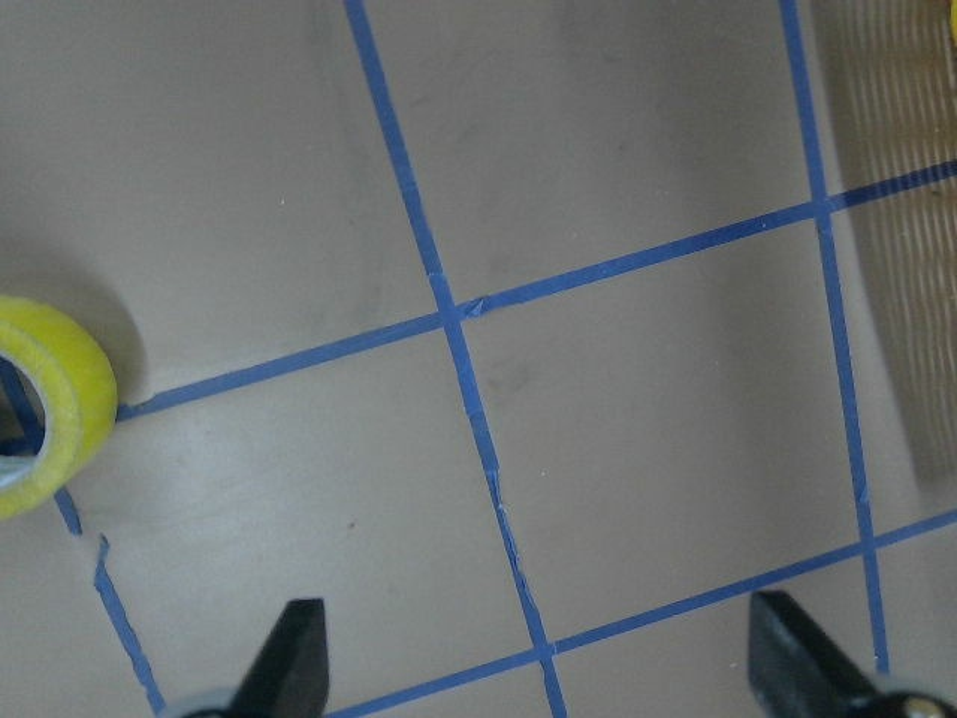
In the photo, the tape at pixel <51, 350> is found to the left of the gripper.
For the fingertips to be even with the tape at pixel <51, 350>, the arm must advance 0.190 metres.
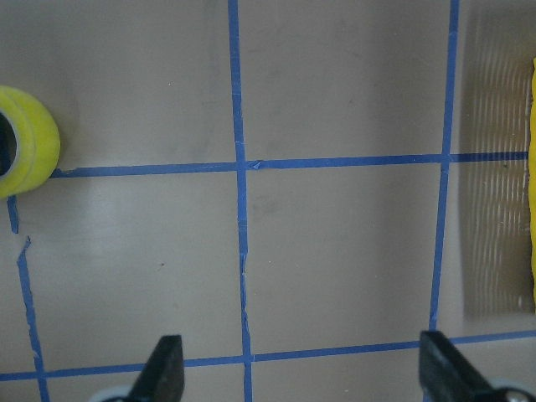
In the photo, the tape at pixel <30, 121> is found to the left of the gripper.
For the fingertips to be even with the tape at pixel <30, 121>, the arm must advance 0.220 metres.
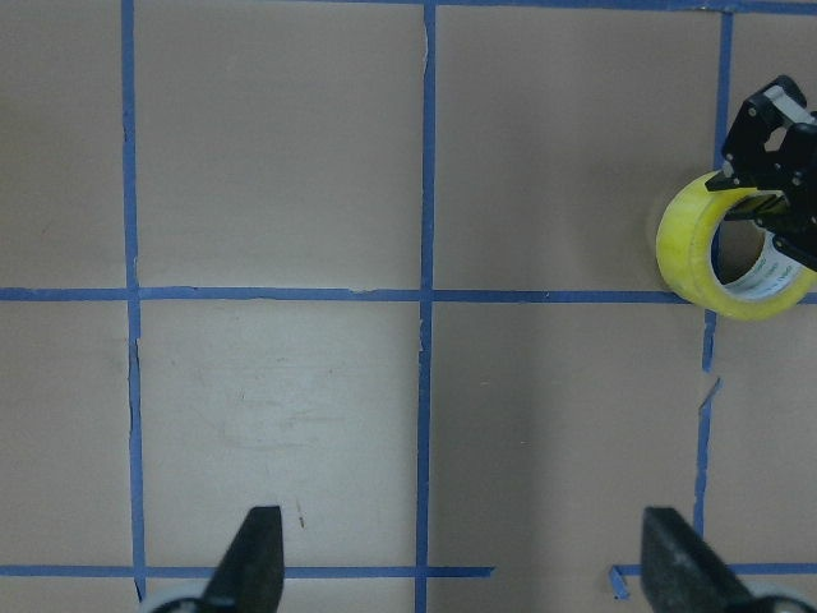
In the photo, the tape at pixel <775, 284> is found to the right of the gripper.
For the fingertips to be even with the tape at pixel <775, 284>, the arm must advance 0.306 metres.
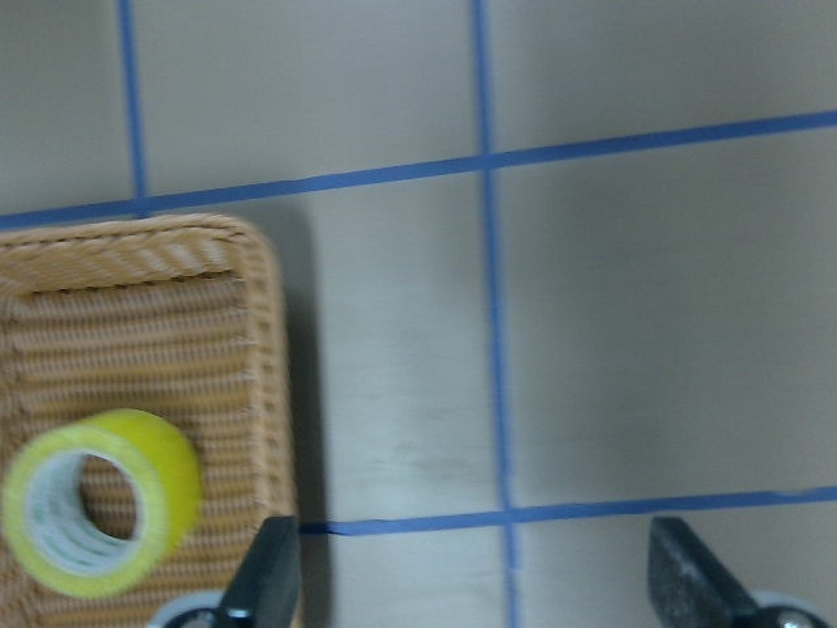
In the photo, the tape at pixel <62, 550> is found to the left of the gripper.
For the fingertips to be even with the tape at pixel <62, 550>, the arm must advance 0.223 metres.
